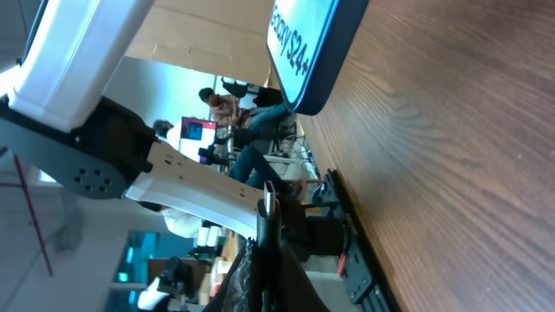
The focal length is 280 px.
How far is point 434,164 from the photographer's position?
1.111ft

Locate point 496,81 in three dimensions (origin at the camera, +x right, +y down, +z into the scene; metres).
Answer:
(0.223, -0.073, 0.280)

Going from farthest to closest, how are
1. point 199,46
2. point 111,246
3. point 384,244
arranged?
point 111,246, point 199,46, point 384,244

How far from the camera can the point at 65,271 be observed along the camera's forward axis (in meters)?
3.640

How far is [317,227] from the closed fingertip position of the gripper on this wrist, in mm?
369

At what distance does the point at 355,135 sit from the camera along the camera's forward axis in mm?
532

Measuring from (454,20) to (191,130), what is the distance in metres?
3.246

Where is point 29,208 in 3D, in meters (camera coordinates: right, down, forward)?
(-3.144, 0.689, 3.557)

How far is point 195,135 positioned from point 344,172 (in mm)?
3012

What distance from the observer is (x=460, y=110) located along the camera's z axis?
31.6 cm

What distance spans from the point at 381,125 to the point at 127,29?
38.3cm

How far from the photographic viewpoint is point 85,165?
254 millimetres

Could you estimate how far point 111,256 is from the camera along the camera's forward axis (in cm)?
393.2

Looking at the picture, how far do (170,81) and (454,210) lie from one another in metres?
3.947

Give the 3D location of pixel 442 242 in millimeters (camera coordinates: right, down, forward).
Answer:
(188, 98, 312)

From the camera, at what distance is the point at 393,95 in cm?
43.6

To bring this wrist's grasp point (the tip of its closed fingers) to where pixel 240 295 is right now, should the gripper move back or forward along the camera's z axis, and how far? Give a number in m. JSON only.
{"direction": "back", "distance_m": 0.035}

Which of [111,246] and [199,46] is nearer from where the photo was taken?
[199,46]

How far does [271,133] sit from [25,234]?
10.943ft

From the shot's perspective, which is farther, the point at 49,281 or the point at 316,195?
the point at 49,281

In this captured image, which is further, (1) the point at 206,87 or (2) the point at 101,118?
(1) the point at 206,87

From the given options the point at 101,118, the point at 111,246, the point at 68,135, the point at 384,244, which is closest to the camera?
the point at 68,135

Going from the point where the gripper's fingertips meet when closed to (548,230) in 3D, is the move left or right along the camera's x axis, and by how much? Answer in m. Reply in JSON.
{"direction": "right", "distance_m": 0.218}

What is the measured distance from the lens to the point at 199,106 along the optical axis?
153.27 inches

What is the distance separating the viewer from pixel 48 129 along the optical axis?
0.765 feet

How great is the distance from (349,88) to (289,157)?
2926 mm

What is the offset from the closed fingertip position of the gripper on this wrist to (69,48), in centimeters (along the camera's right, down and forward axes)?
(-14.2, -10.9, 9.8)
